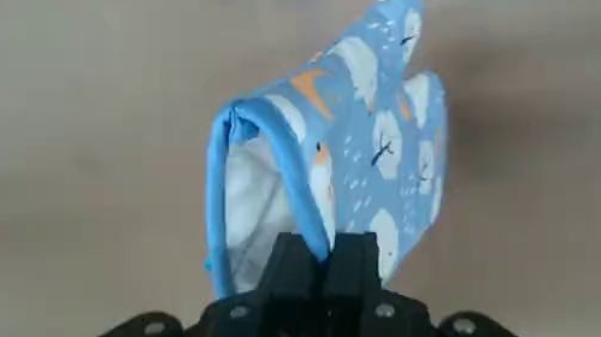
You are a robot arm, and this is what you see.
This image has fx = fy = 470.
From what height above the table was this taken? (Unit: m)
0.453
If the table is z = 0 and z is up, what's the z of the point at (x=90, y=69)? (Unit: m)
0.000
